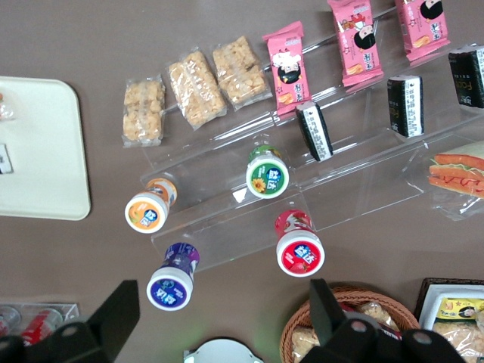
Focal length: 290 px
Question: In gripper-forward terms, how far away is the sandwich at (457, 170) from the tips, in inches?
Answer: around 7.8 in

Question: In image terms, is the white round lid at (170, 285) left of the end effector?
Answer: yes

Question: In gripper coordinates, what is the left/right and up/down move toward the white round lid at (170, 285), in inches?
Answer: left: 3.2 in and down: 3.8 in

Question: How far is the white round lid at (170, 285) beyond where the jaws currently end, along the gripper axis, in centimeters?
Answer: around 18.6 cm

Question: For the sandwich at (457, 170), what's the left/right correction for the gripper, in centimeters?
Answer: right: 26.3 cm

